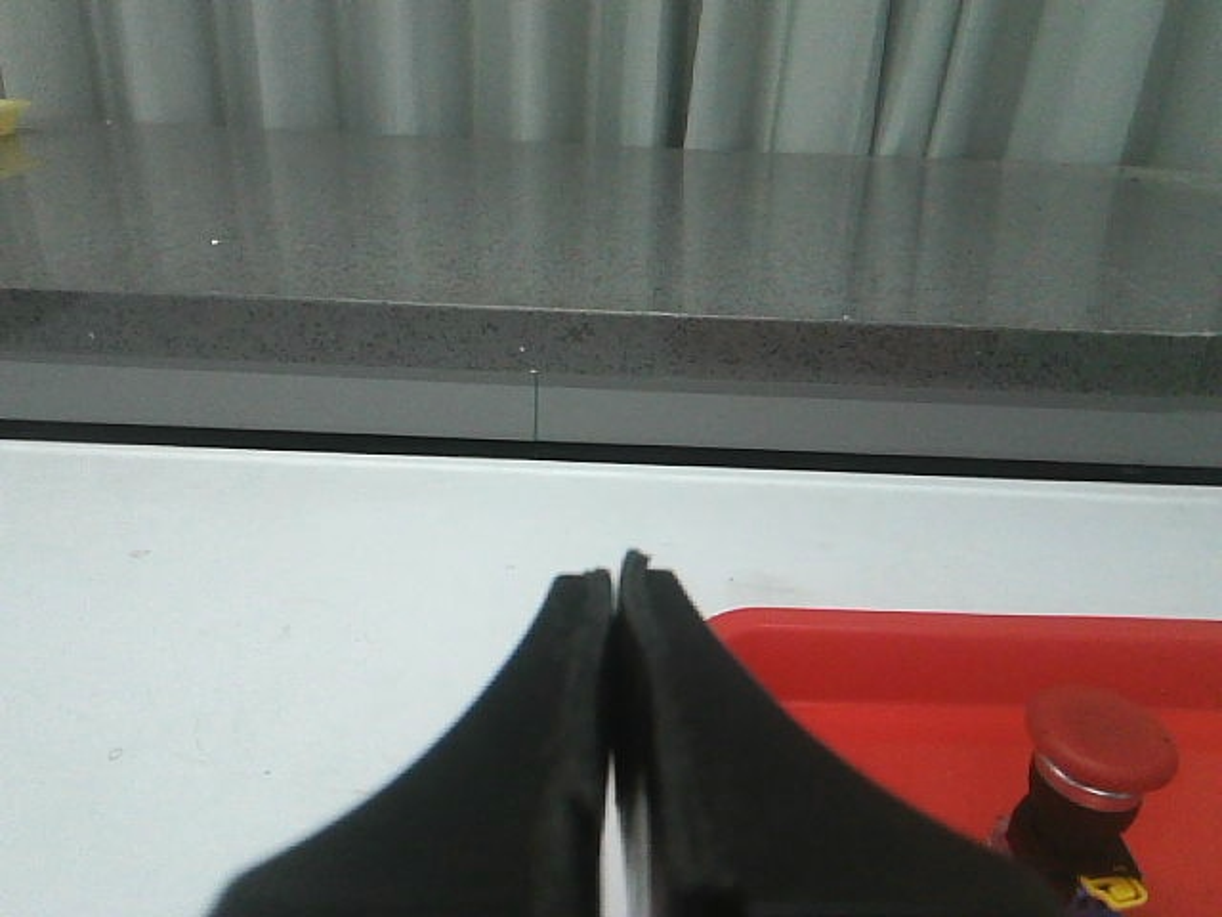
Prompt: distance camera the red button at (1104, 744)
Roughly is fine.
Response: 10 in.

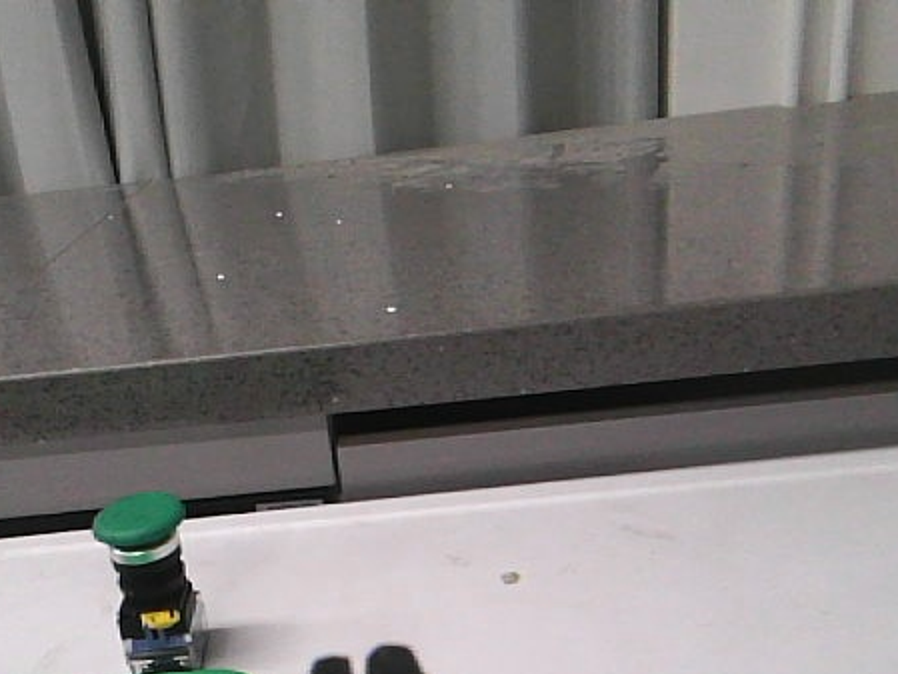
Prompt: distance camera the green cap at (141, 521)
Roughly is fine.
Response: 16 in.

